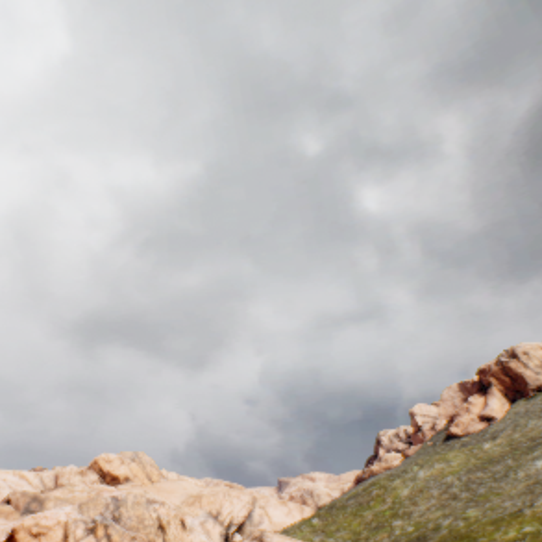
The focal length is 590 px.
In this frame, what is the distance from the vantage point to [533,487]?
2613 inches

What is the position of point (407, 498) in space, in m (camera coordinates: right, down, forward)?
(17.00, 30.29, 77.91)

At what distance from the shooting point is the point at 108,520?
6756 cm

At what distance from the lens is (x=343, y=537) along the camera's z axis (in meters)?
72.0

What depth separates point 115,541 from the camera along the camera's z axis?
218ft

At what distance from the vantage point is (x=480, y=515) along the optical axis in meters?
62.2

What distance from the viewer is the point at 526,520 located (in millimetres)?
50110

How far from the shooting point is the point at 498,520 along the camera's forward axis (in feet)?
172

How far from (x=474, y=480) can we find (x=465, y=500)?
22.4 feet

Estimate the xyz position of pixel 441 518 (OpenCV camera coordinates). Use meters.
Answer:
(18.48, 28.61, 68.01)

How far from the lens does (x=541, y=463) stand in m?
75.7

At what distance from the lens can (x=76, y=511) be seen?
226 feet

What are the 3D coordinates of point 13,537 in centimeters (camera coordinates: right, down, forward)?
(-3090, 3226, 6415)
